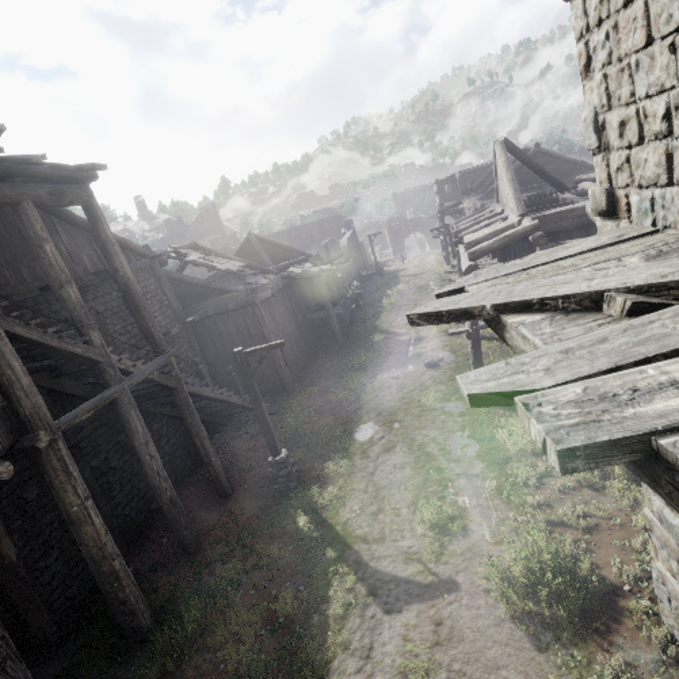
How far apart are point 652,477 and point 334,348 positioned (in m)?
24.7

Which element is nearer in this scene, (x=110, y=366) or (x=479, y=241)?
(x=110, y=366)

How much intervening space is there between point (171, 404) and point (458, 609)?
11958 millimetres

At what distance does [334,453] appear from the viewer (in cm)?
1520

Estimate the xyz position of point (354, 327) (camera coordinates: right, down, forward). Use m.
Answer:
(1.06, -0.88, 28.43)

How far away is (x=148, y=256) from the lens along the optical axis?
1754cm

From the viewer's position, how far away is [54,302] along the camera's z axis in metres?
12.8

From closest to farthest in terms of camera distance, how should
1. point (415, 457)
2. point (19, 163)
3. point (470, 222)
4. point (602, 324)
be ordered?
point (602, 324) < point (19, 163) < point (415, 457) < point (470, 222)

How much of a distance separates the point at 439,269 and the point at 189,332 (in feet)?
90.9

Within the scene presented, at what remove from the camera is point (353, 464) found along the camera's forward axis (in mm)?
14174

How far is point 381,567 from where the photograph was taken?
9661mm

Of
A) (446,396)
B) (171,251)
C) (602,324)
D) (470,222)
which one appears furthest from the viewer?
(171,251)

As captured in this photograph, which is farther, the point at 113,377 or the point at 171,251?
the point at 171,251

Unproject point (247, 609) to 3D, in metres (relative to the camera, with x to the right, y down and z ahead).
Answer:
(-1.98, 5.86, 9.98)

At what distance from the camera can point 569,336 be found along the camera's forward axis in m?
2.57

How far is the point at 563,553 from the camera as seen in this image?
28.1ft

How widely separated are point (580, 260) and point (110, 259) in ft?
40.1

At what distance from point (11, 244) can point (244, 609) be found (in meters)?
10.9

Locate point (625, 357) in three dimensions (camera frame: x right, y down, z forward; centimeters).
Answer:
(141, 8, 207)

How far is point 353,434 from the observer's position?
16.2 m

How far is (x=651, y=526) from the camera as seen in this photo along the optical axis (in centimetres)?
621

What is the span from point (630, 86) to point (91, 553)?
11.8 metres

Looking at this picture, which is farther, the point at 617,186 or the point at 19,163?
the point at 19,163
